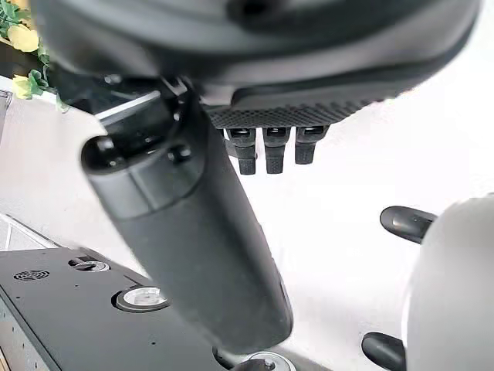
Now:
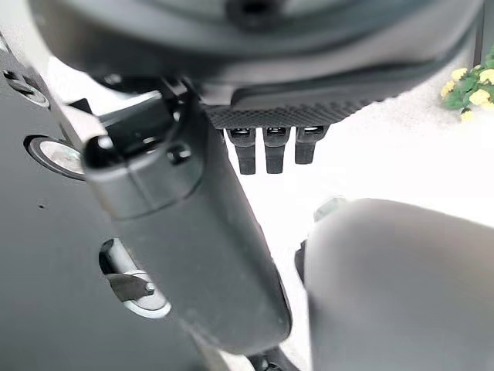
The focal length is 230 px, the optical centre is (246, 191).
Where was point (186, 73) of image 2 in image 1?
on the gripper
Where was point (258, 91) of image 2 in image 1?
on the gripper
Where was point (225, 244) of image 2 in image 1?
moved
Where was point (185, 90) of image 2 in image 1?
on the gripper
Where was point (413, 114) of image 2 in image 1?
hidden
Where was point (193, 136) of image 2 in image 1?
on the gripper
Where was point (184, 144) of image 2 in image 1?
on the gripper
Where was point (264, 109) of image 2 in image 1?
on the gripper
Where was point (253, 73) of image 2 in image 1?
on the gripper
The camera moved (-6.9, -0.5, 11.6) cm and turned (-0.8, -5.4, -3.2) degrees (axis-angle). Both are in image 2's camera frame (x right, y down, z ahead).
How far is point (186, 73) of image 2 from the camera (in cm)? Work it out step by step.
Same point in image 1: it moves with the camera, so can't triangulate
Depth by eye: about 5.8 cm
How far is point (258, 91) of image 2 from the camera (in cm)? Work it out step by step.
Same point in image 1: it moves with the camera, so can't triangulate
Depth by eye: about 6.6 cm
